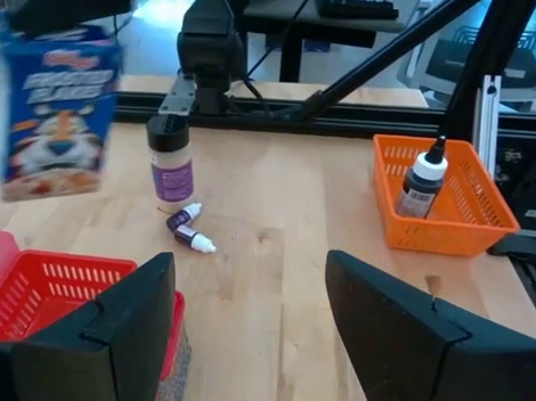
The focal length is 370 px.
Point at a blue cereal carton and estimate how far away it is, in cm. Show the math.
Location: (55, 99)
Edges: (49, 197), (60, 32)
Size in pixels = sqrt((60 - 49)^2 + (197 - 32)^2) = 165 px
Physical size ≈ 11.5 cm
Distance from the camera = focal length * physical size / size in pixels = 370 * 11.5 / 165 = 25.8 cm
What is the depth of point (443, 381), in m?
0.059
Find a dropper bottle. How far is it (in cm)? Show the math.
Location: (424, 174)
Edges: (412, 216), (438, 137)
Size in pixels = sqrt((438 - 412)^2 + (216 - 137)^2) = 83 px
Physical size ≈ 8.4 cm
Distance from the camera = focal length * physical size / size in pixels = 370 * 8.4 / 83 = 37.4 cm
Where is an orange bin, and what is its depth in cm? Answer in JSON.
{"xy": [468, 229], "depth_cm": 34.8}
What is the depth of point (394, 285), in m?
0.081
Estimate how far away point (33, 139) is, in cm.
24.7
